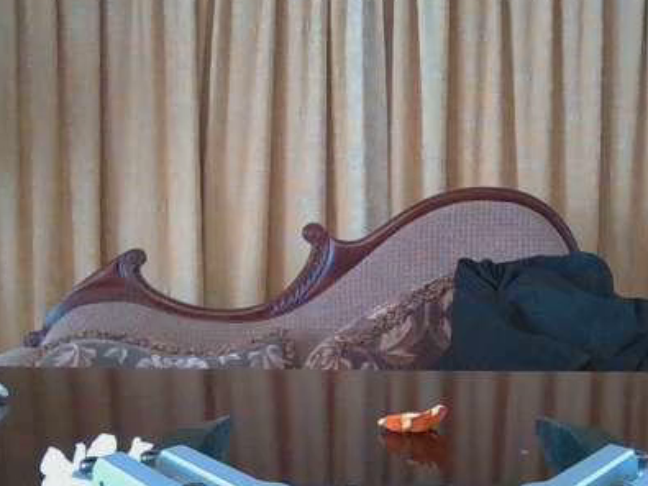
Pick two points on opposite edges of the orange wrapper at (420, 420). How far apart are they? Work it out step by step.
Real size ≈ 5.5 cm
Edge pixels: (384, 428), (446, 415)
Size in the image = √((446 - 384)² + (428 - 415)²) = 63 px
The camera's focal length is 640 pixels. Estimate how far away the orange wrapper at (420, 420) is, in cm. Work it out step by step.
Depth = focal length · real size / size in the image = 640 · 5.5 / 63 = 55.9 cm
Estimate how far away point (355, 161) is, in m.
2.361
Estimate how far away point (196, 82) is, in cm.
235.8
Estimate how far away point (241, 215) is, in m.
2.434
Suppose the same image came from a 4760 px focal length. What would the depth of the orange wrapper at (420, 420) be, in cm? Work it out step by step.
Depth = focal length · real size / size in the image = 4760 · 5.5 / 63 = 415.6 cm
